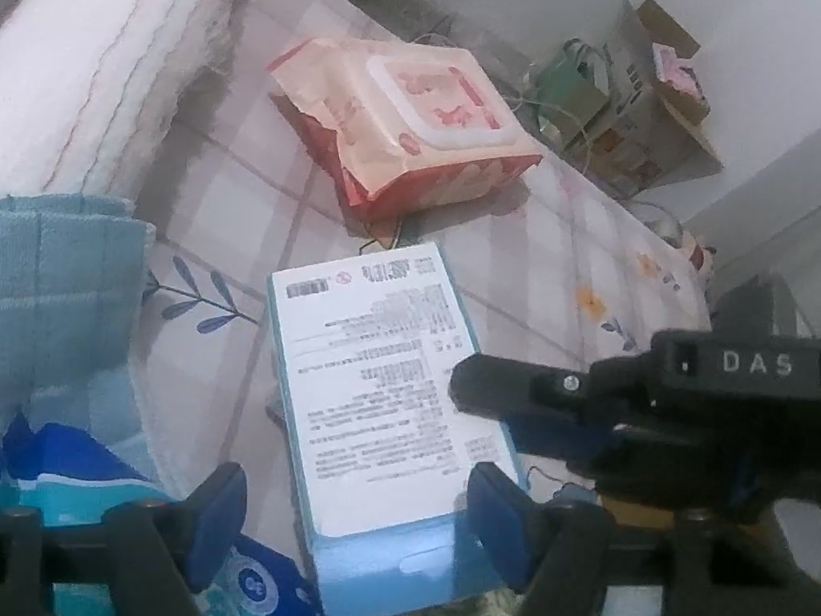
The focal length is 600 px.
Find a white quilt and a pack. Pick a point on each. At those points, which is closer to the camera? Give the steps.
White quilt: pixel (127, 29), depth ≈ 22.2 cm
Pack: pixel (386, 423), depth ≈ 17.6 cm
Comparison: 17.6 < 22.2
Closer to the camera: pack
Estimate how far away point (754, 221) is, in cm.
140.0
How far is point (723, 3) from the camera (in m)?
1.364
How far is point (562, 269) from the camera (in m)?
0.433
